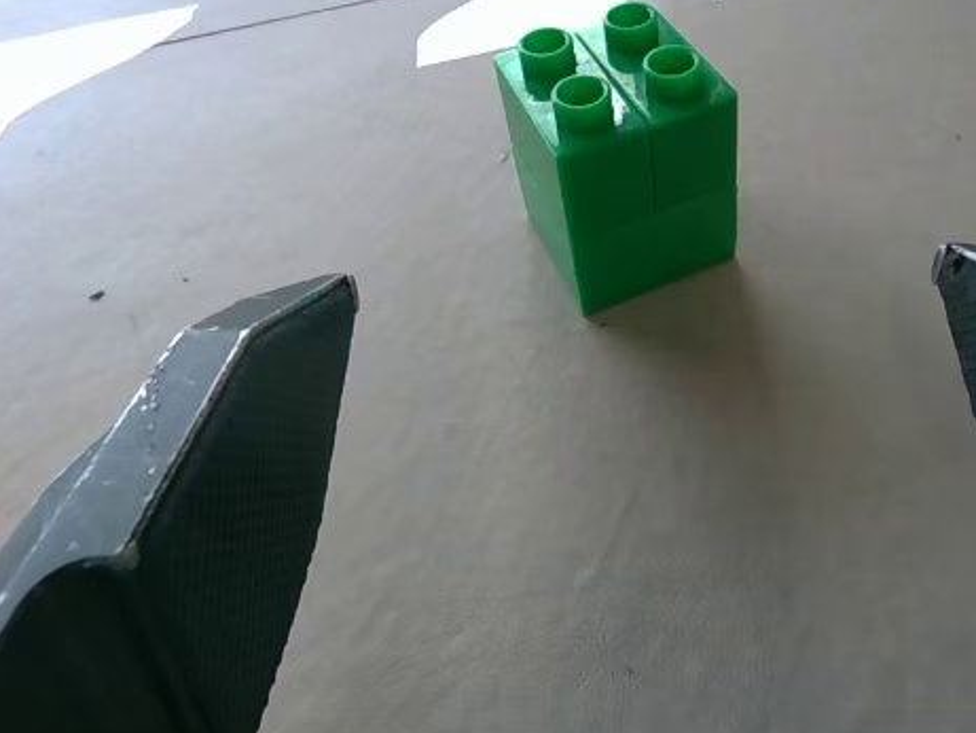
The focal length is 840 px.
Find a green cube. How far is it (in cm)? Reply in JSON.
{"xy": [623, 121], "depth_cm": 13.3}
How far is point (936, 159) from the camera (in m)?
0.16
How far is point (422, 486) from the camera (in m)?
0.13
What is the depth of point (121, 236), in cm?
18.6
